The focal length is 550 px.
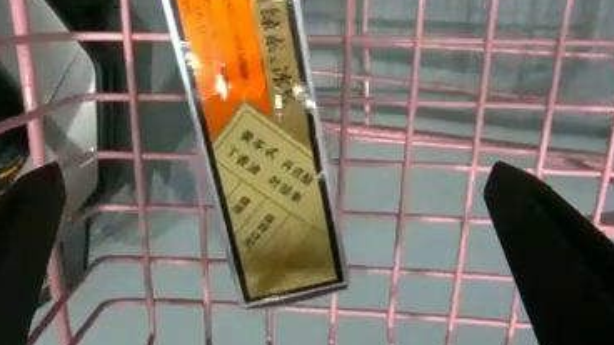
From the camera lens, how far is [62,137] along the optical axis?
0.59 metres

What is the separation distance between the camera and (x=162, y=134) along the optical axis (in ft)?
2.74

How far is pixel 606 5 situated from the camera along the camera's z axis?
2.609ft

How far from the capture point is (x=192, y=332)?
3.101 ft

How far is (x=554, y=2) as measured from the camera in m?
0.79

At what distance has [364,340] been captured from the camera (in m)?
0.96

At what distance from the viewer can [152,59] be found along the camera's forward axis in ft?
2.69

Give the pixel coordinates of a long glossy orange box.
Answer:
(227, 27)

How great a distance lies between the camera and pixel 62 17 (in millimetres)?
547

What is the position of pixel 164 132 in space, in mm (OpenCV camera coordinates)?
(-226, -60, 835)

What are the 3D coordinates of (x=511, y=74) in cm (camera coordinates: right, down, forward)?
(27.8, -13.5, 83.6)
